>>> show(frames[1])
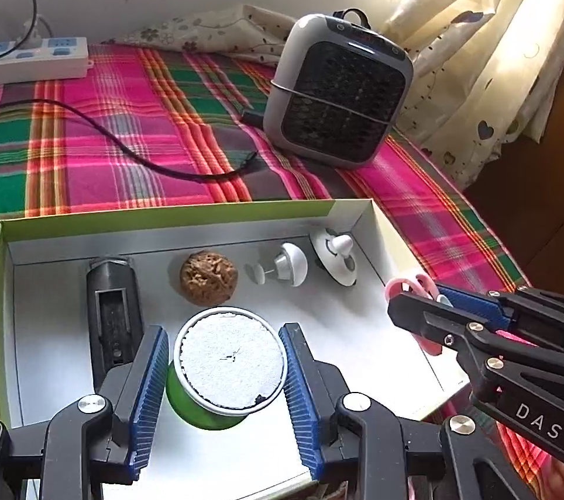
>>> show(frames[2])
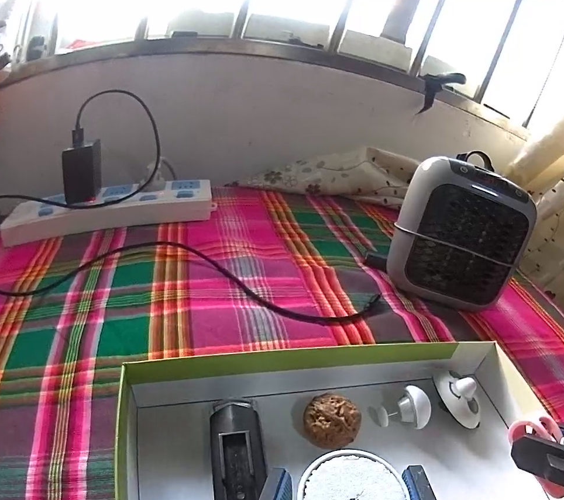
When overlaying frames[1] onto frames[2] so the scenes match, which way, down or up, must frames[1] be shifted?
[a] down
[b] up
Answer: [a]
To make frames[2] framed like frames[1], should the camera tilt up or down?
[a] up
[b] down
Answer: [b]
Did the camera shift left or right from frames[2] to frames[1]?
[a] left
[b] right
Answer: [b]
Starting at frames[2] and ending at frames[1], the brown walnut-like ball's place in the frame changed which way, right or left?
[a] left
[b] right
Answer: [a]
